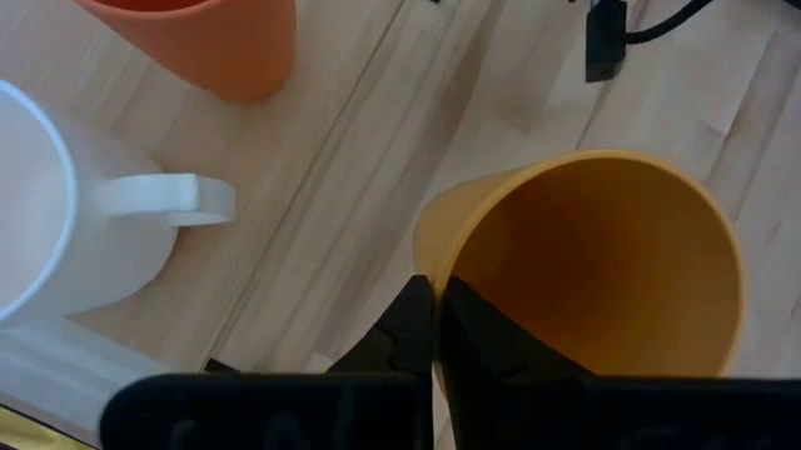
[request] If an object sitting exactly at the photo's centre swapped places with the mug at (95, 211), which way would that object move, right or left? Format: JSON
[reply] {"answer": "left"}
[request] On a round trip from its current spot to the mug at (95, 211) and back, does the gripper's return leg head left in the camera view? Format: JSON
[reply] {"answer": "no"}
